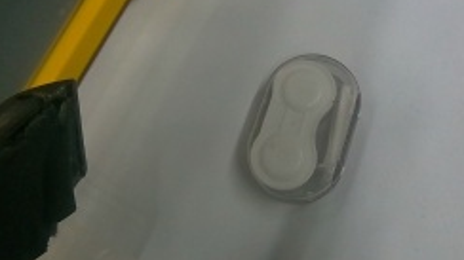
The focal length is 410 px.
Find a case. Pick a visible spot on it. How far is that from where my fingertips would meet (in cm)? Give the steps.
Where the fingertips would meet: at (282, 109), depth ≈ 11.4 cm
Case: at (301, 130), depth ≈ 17.2 cm
Forward = object depth - fingertip depth = 17.2 - 11.4 = 5.8 cm
Right of the fingertips ≈ 1.3 cm
Down from the fingertips ≈ 1.2 cm
Distance = √(forward² + right² + down²) = √(5.8² + 1.3² + 1.2²) = 6.1 cm
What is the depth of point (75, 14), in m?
0.198
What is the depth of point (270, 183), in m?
0.167
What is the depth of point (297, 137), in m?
0.171
